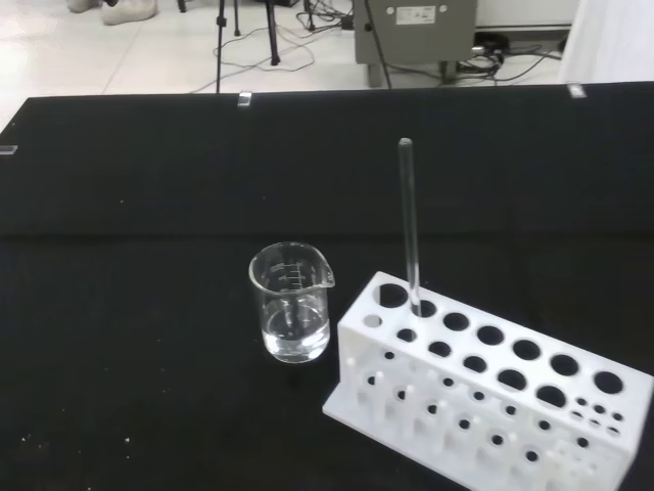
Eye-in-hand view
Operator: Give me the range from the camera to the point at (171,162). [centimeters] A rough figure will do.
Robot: The depth is 85 cm.
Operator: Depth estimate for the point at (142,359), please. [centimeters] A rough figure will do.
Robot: Approximately 60 cm.
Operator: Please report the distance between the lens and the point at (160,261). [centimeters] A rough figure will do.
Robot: I'd estimate 70 cm.
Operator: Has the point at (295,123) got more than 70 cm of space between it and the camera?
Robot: Yes.
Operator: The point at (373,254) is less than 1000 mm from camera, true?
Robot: Yes.
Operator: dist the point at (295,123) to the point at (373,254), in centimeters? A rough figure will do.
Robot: Just about 30 cm.
